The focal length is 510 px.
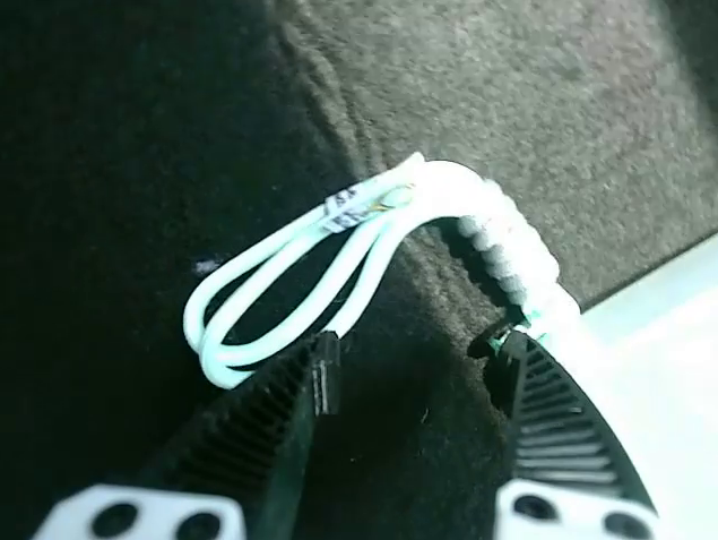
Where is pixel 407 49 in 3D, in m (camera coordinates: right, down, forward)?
(0.014, -0.064, 0.148)

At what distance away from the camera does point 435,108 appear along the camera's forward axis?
15.1 cm

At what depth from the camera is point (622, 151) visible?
156 millimetres

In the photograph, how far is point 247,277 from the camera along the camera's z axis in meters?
0.154

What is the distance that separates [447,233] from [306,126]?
0.054m

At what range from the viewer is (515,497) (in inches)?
2.96

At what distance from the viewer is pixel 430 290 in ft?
0.531

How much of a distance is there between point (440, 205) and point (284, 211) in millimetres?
47

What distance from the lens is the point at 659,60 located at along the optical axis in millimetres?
152

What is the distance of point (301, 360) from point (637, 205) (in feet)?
0.372

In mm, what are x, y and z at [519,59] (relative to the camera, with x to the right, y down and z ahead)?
(47, -61, 150)

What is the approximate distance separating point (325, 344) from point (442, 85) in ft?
0.272

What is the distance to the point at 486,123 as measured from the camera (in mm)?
152

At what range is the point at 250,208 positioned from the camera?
153 millimetres

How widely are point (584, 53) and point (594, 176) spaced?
3.6cm

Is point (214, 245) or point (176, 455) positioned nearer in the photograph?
point (176, 455)

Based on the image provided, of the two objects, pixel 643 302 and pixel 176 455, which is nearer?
pixel 176 455

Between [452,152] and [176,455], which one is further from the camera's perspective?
[452,152]

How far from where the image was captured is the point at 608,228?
0.159 meters

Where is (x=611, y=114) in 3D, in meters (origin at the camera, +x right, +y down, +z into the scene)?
(0.075, -0.046, 0.154)

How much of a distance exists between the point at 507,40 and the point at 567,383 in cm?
10.0
